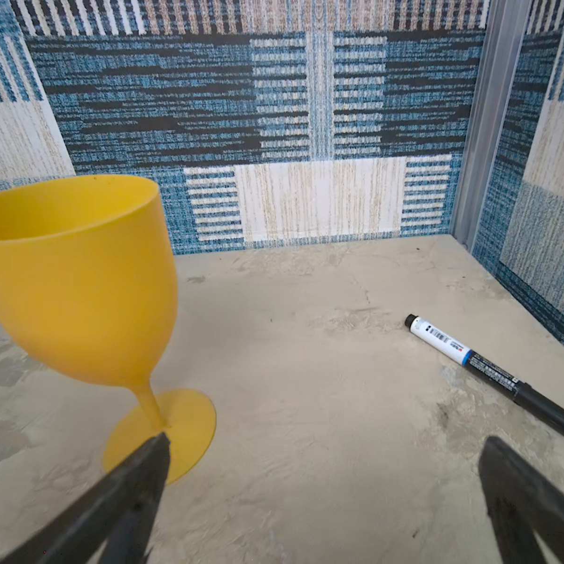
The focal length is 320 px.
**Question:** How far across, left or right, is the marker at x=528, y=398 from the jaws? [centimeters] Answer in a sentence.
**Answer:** The lateral shift required before the jaws line up with the marker at x=528, y=398 is 15.3 cm to the right.

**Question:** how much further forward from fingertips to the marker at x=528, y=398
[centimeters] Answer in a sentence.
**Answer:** Looking down the gripper's axis, the fingertips are behind the marker at x=528, y=398 by 11.6 cm.

